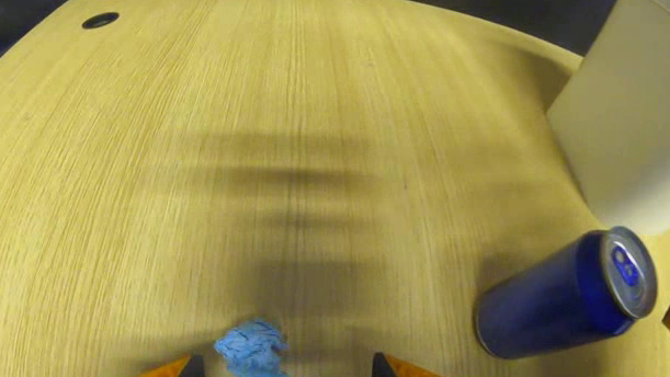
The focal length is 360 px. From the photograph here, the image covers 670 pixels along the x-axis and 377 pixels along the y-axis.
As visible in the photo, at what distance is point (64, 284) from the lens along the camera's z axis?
6.15 inches

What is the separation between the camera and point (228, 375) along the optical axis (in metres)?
0.150

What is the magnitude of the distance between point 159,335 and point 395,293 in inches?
5.41

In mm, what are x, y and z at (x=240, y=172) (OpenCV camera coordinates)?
(-62, -13, 228)

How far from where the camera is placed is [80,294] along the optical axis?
156mm

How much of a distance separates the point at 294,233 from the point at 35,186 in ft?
0.648

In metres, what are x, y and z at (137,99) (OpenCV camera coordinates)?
(-0.163, -0.090, 0.255)

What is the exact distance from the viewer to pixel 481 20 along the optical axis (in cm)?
47.0

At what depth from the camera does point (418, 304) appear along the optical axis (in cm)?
19.5

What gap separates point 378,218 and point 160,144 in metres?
0.165

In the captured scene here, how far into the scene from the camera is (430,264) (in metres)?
0.213

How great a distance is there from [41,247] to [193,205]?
0.368ft

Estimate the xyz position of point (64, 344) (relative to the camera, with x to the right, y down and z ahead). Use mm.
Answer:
(-151, 99, 135)

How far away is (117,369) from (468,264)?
22.7 cm

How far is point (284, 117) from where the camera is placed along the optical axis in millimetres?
265

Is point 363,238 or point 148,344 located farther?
point 363,238

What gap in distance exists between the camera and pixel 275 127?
25.7 centimetres

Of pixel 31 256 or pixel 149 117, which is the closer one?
pixel 31 256

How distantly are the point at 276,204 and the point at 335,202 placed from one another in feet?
0.124

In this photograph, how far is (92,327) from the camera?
14.7 centimetres
